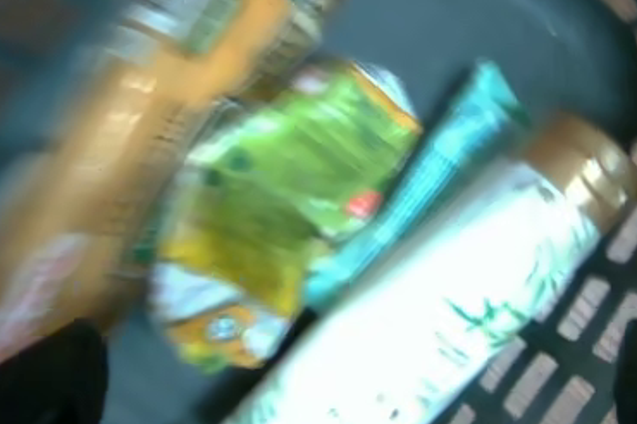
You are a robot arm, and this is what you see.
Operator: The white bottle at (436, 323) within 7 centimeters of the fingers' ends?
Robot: no
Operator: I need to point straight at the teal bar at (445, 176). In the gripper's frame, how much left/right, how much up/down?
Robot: right by 4.0 centimeters; down by 4.2 centimeters
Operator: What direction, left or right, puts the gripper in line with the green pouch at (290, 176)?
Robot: left
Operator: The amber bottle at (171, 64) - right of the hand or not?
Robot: no
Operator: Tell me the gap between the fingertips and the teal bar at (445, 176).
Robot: 15.0 centimeters
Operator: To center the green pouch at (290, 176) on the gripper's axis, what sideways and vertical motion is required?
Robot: left by 2.4 centimeters; down by 3.3 centimeters
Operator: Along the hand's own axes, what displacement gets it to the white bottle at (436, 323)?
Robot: right by 3.1 centimeters; down by 7.5 centimeters; forward by 8.6 centimeters
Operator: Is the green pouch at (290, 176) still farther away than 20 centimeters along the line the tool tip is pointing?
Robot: no
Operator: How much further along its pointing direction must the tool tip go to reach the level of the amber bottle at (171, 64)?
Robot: 11.7 centimeters
